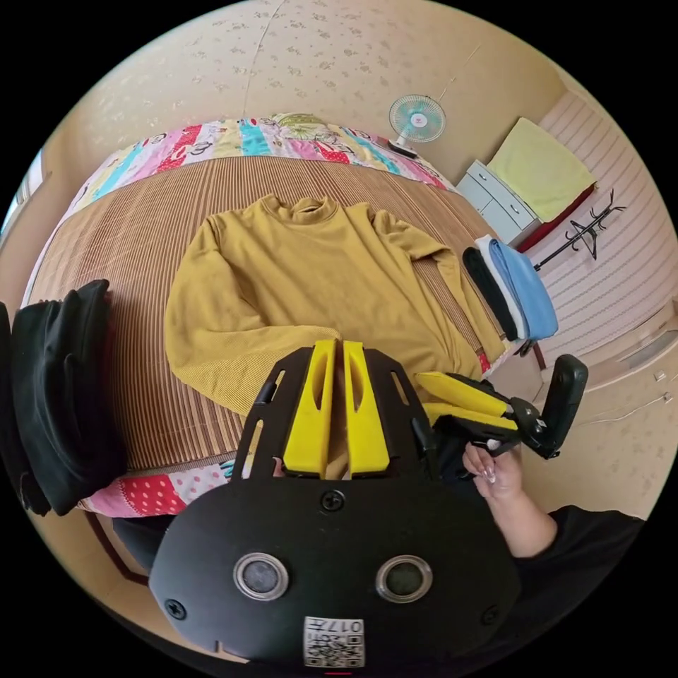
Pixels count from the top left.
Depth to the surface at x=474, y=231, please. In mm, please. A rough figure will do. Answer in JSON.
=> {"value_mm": 647}
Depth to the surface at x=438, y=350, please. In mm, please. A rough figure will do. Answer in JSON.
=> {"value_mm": 335}
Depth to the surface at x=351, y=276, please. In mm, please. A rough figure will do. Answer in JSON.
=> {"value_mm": 332}
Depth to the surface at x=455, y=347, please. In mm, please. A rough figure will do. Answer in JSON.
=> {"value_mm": 355}
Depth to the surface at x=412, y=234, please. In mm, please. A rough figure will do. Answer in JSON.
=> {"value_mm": 417}
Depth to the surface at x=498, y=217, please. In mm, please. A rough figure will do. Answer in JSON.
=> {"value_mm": 1218}
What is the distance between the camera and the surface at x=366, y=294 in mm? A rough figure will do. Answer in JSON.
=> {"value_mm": 327}
